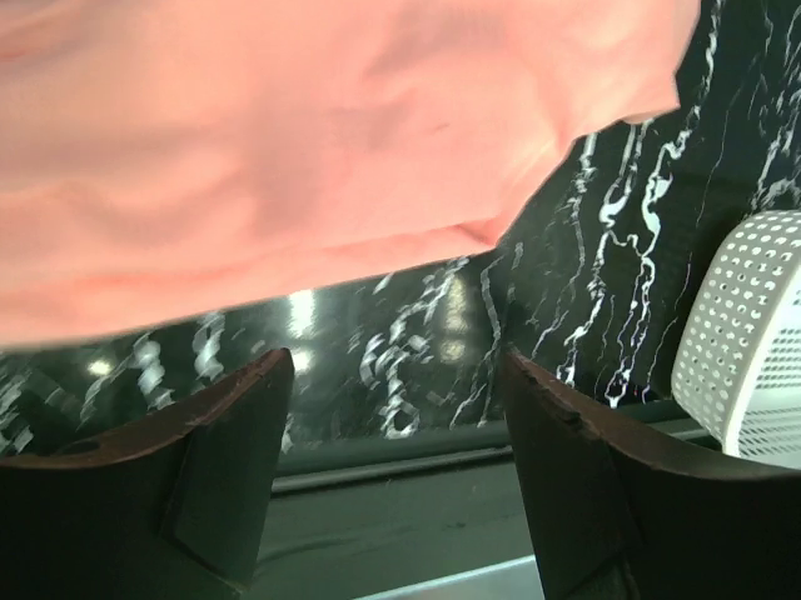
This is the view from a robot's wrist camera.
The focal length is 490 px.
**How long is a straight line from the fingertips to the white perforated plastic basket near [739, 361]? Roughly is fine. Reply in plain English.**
The distance from the fingertips to the white perforated plastic basket near [739, 361] is 14 in.

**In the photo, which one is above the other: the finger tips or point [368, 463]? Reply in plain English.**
In the photo, the finger tips are above point [368, 463].

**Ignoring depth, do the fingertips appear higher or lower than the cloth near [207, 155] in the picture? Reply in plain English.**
The fingertips are lower in the picture.

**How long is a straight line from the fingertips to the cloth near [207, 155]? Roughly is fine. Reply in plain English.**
The distance from the fingertips to the cloth near [207, 155] is 7 in.

